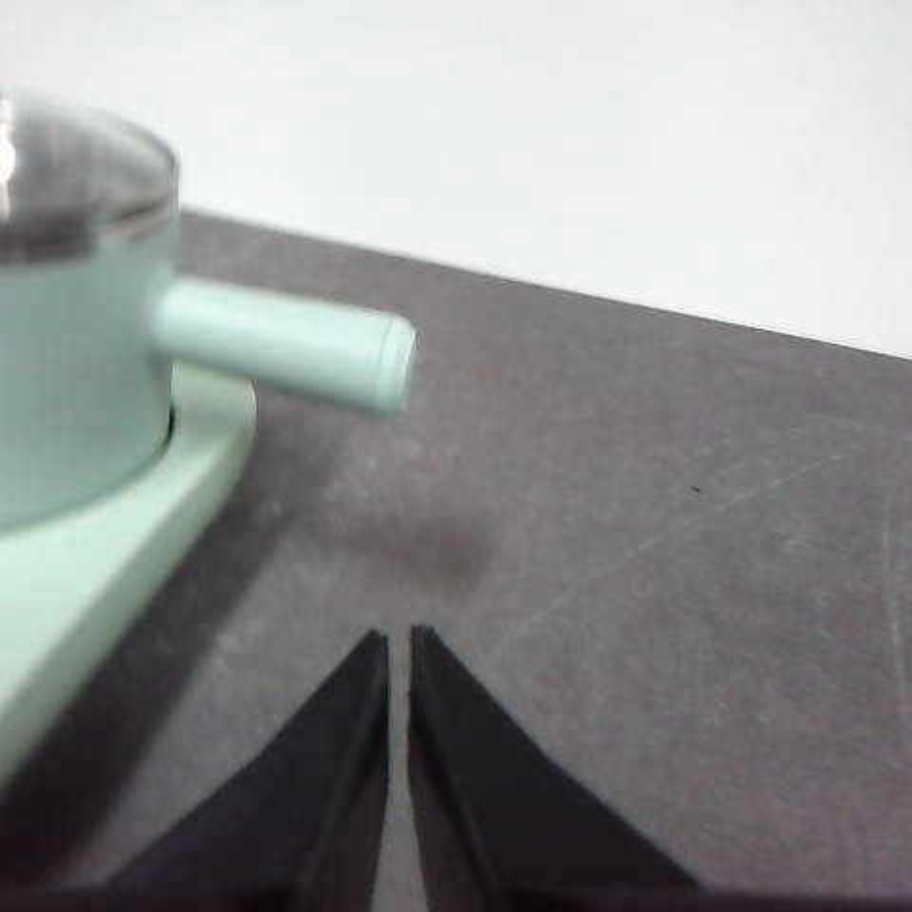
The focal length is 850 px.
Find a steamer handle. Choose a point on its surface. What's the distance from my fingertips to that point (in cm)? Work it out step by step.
Where the fingertips would meet: pixel (401, 658), depth ≈ 12.3 cm
Steamer handle: pixel (285, 344), depth ≈ 25.9 cm
Forward = object depth − fingertip depth = 25.9 − 12.3 = 13.6 cm
Right of the fingertips ≈ -3.4 cm
Down from the fingertips ≈ -6.2 cm
Total distance = √(forward² + right² + down²) = √(13.6² + (-3.4)² + (-6.2)²) = 15.3 cm
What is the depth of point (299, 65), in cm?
67.8
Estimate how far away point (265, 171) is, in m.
0.721
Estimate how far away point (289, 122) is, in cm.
69.9
